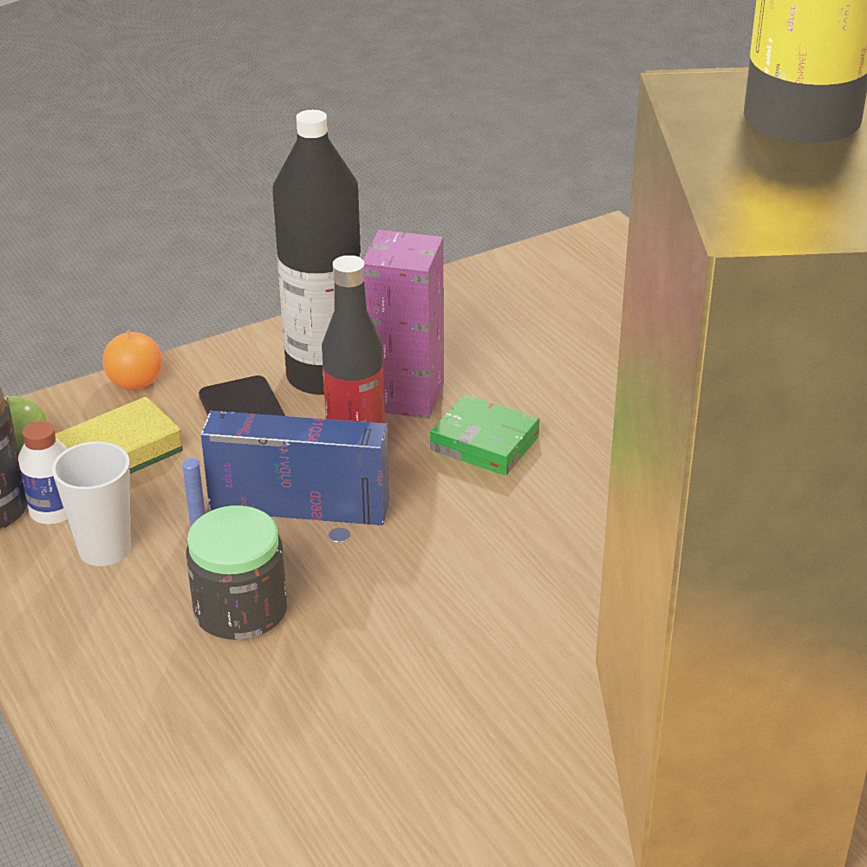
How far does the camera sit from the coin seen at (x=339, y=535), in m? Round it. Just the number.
1.6
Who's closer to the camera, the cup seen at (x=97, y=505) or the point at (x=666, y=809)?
point at (x=666, y=809)
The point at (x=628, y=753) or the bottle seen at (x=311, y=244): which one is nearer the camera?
point at (x=628, y=753)
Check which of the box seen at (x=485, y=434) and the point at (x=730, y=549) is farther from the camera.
box seen at (x=485, y=434)
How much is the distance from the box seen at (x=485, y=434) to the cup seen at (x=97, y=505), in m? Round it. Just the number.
0.4
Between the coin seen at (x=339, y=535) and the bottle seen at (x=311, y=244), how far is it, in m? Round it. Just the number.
0.3
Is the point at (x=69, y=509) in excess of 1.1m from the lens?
yes
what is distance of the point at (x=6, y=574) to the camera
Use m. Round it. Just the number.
1.6
